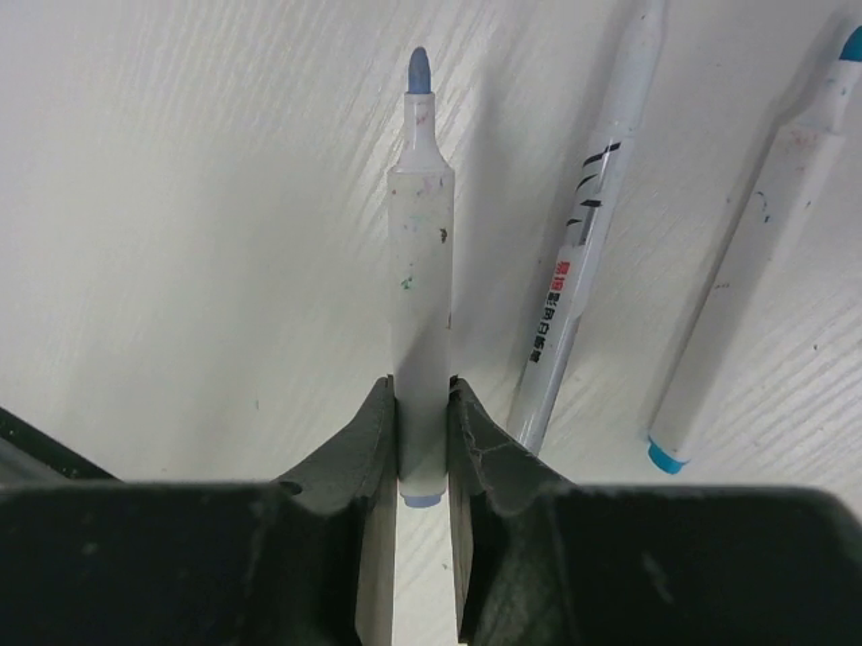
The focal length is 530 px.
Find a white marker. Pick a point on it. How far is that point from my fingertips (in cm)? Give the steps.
Where the fingertips would meet: pixel (424, 384), depth ≈ 14.9 cm
White marker: pixel (420, 195), depth ≈ 10.3 cm
Forward = object depth - fingertip depth = 10.3 - 14.9 = -4.6 cm
Right of the fingertips ≈ 0.0 cm
Down from the fingertips ≈ -4.2 cm
Straight-line distance = √(forward² + right² + down²) = √((-4.6)² + 0.0² + (-4.2)²) = 6.2 cm
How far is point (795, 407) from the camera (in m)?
0.141
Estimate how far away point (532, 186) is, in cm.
13.1
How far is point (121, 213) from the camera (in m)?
0.162
